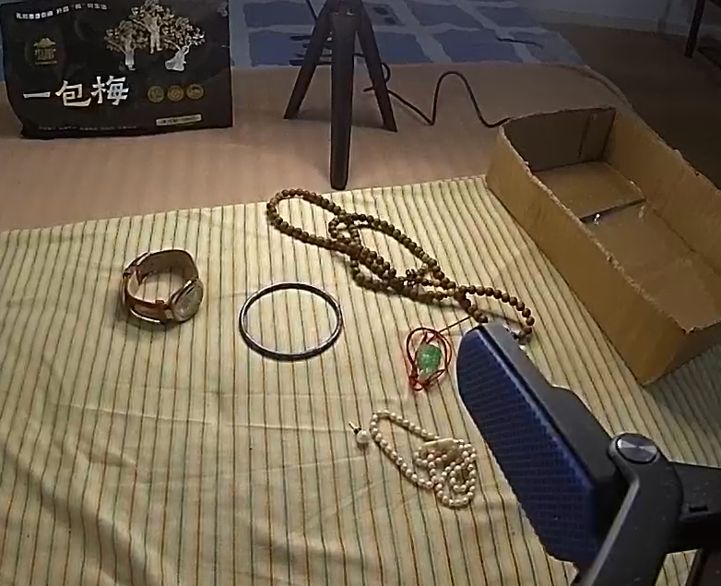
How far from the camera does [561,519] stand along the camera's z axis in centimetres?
8.1

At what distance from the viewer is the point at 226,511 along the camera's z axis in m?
0.294

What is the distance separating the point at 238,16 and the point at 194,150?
42.4 cm

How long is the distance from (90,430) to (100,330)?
3.15 inches

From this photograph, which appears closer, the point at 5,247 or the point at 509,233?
the point at 5,247

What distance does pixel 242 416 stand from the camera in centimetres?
33.7

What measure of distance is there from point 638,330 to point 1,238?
0.495 m

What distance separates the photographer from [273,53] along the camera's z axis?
2.367 ft

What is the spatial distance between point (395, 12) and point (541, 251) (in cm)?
61.2

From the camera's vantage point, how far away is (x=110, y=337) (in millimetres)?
361

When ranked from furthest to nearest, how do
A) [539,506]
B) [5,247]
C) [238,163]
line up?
[238,163], [5,247], [539,506]

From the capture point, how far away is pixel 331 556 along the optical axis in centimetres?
28.5

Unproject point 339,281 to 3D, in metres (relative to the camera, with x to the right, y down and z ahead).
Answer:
(-0.015, -0.008, 0.425)

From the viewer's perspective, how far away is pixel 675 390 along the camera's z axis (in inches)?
14.84

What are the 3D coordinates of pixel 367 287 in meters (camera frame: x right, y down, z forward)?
(0.005, -0.004, 0.424)

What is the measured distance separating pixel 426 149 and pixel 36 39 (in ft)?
1.350

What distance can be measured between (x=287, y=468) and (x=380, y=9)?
819 mm

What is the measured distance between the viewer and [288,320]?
394 mm

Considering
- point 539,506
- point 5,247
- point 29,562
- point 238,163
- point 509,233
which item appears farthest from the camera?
point 238,163

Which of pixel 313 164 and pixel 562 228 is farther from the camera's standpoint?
pixel 313 164

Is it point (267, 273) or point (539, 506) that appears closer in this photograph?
point (539, 506)

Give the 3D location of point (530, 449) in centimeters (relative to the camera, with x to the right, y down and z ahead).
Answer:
(3.0, 2.7, 9.2)

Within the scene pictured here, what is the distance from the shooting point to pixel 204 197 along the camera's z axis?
1.572ft
